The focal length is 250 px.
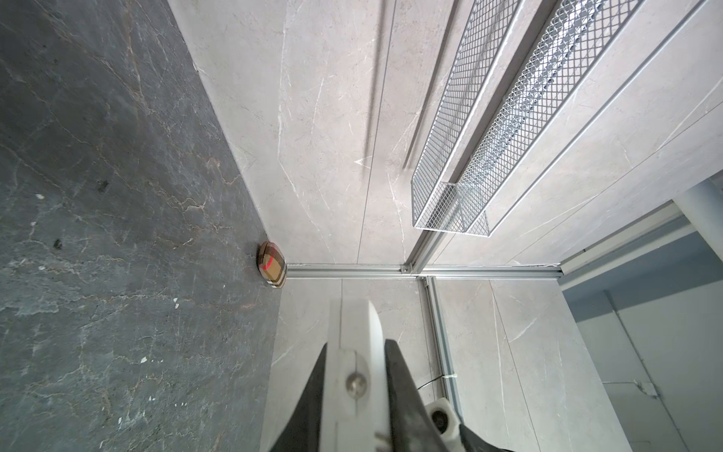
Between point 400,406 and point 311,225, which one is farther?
point 311,225

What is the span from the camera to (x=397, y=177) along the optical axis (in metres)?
0.50

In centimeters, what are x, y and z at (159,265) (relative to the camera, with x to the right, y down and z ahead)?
(-18.8, 4.5, 23.5)

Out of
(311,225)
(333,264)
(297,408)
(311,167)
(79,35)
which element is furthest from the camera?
(333,264)

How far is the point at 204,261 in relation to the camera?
0.31 m

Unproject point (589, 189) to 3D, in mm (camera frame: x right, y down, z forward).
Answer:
(488, -50, 541)

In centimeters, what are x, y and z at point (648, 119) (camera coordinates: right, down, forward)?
(45.5, -14.0, 39.9)

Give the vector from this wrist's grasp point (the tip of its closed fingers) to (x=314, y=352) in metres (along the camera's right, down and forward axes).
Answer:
(-0.132, 0.315, 0.625)

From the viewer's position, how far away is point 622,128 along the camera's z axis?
0.41 m

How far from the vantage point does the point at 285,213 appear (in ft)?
1.90

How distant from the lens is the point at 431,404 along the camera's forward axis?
0.27 meters

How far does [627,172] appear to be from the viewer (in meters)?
0.50

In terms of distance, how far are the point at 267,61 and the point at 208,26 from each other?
6.6cm

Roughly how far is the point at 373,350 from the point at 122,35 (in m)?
0.27

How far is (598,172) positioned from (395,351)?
2.045 ft

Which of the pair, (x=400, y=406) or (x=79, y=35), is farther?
(x=79, y=35)

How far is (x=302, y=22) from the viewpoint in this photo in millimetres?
285

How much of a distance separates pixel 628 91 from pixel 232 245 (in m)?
0.62

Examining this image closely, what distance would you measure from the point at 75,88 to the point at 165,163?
0.09m

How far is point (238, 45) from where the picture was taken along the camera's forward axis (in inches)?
11.77

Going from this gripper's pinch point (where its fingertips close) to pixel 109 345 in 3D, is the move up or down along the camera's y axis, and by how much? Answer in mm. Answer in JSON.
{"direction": "down", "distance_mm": 39}

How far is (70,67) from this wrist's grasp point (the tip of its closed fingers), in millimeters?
231

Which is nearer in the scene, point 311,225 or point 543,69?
point 543,69

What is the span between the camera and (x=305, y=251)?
737 millimetres

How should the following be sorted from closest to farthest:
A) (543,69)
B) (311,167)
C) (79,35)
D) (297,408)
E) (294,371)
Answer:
(297,408)
(79,35)
(543,69)
(311,167)
(294,371)

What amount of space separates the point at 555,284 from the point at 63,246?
115.2cm

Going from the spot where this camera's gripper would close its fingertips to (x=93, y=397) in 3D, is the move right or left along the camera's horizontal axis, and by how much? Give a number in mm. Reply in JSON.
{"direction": "left", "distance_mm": 184}
